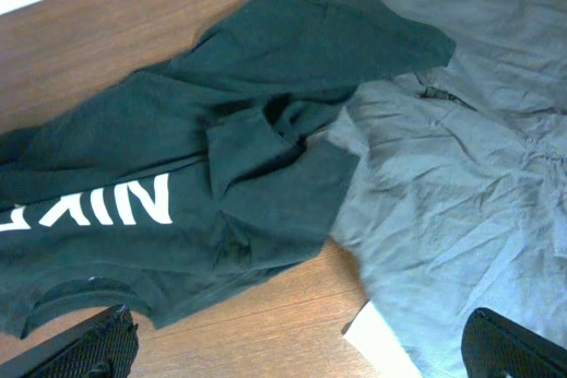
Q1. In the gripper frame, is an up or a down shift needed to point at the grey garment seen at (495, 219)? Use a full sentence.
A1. In the end effector's frame, the vertical direction toward the grey garment seen at (495, 219) is down.

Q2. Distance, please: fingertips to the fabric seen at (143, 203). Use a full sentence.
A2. The distance separating the fabric seen at (143, 203) from the fingertips is 370 mm.

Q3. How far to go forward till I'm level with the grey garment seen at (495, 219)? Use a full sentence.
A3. Along the gripper's pointing direction, the grey garment seen at (495, 219) lies ahead of the fingertips by 259 mm.

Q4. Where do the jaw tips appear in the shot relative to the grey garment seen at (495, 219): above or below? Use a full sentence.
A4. In the shot, the jaw tips are below the grey garment seen at (495, 219).

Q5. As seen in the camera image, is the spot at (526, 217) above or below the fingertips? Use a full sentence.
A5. In the camera image, the spot at (526, 217) is above the fingertips.

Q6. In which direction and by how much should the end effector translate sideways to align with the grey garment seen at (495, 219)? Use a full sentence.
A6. The horizontal offset in the image from the tool tip to the grey garment seen at (495, 219) is 206 mm right.

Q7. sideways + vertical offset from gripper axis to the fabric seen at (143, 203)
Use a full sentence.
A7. To line the gripper up with the fabric seen at (143, 203) in its own frame, it should move 185 mm left and 110 mm down.

